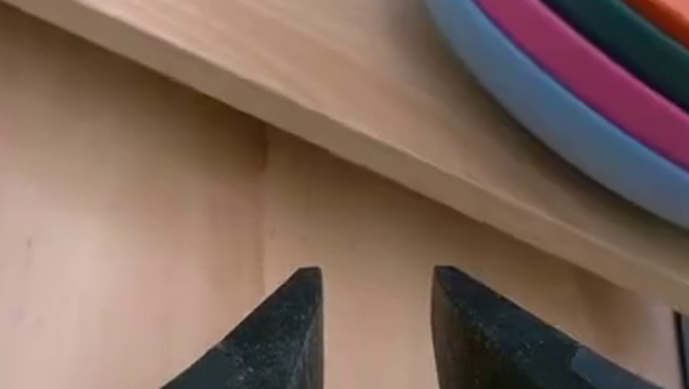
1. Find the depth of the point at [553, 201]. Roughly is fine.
About 17 cm
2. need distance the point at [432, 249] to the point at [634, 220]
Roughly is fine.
About 6 cm
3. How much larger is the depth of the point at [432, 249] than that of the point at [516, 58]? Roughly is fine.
About 7 cm
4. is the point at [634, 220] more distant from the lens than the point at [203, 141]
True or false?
False
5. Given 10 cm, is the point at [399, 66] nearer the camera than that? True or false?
False
